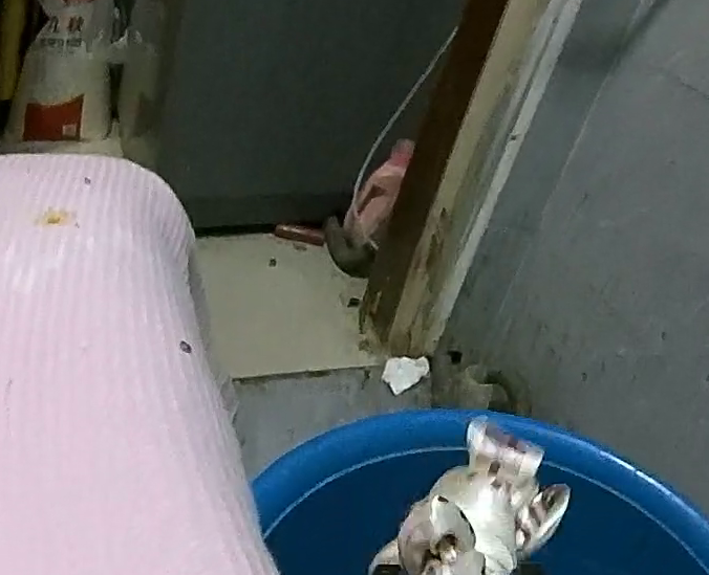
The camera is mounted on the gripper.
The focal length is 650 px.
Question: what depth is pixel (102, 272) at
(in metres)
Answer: roughly 0.199 m

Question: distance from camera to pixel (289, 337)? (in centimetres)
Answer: roughly 99.9 cm

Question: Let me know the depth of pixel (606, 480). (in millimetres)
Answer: roughly 302 mm

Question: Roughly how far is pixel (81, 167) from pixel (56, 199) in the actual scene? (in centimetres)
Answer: roughly 3.5 cm

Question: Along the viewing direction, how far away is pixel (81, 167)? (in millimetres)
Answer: roughly 259 mm

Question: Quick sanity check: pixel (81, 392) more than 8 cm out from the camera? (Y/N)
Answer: Y

